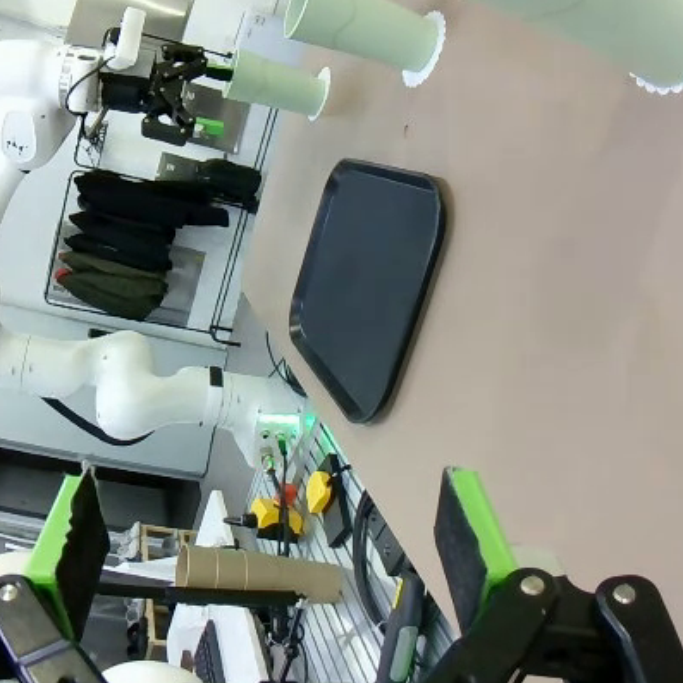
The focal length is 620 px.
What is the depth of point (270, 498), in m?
1.122
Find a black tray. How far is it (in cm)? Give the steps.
Location: (375, 241)
Endpoints: (330, 394), (397, 168)
Apparent size = √((397 - 330)² + (394 - 168)²) = 236 px
Real size ≈ 26.7 cm
Depth = focal length · real size / apparent size = 620 · 26.7 / 236 = 70.1 cm
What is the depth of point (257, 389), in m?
1.154
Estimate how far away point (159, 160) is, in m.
4.307
